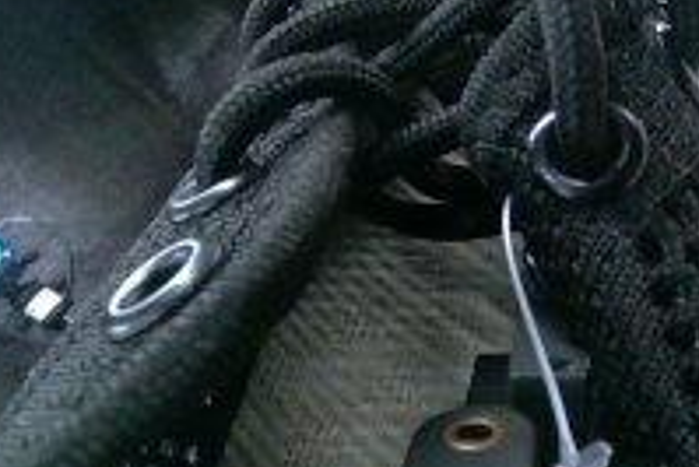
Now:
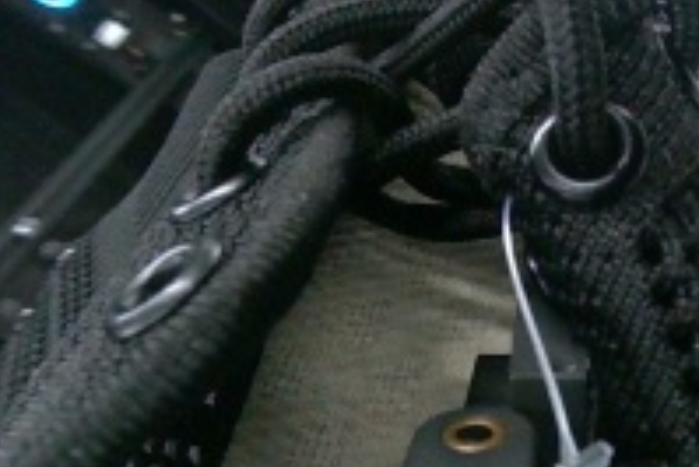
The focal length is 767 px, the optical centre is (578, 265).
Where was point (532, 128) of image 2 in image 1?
moved
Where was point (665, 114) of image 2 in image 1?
on the gripper
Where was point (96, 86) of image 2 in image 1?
hidden
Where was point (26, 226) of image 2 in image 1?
hidden
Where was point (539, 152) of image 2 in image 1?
moved
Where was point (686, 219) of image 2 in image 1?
on the gripper
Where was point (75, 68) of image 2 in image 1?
out of view
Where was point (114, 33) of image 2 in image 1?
out of view
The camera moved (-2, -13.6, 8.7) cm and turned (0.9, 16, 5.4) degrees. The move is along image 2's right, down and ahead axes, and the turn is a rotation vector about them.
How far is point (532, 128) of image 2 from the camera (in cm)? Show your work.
Same point in image 1: it moved, so can't triangulate
Estimated depth ~ 7.9 cm
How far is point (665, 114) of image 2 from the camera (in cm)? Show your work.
Same point in image 1: it moves with the camera, so can't triangulate
Estimated depth ~ 8.3 cm
